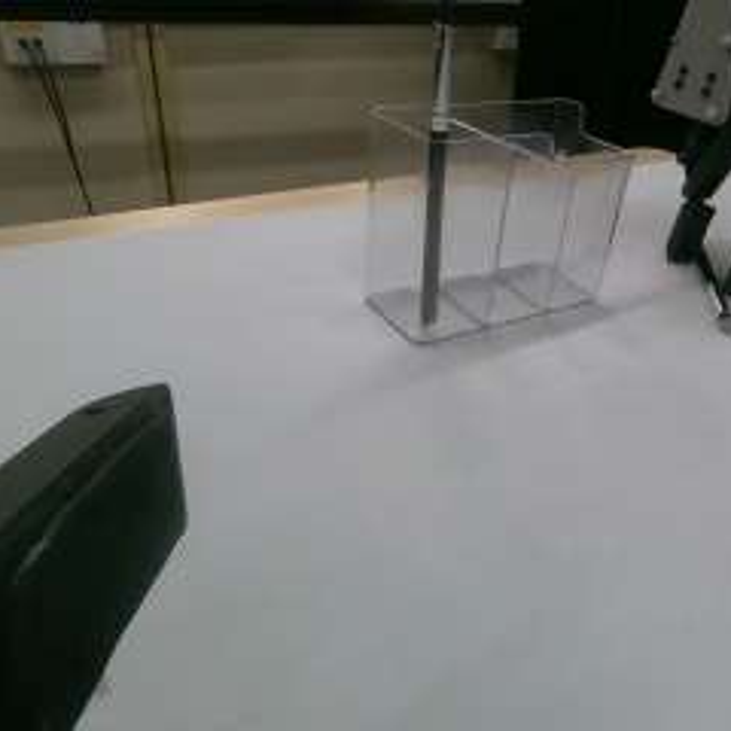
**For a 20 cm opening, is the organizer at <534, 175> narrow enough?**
Yes

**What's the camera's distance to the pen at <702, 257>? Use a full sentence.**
Along the camera's viewing axis, the pen at <702, 257> is 42.9 cm out.

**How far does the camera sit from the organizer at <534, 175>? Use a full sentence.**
Relative to the camera, the organizer at <534, 175> sits at a depth of 30.8 cm.

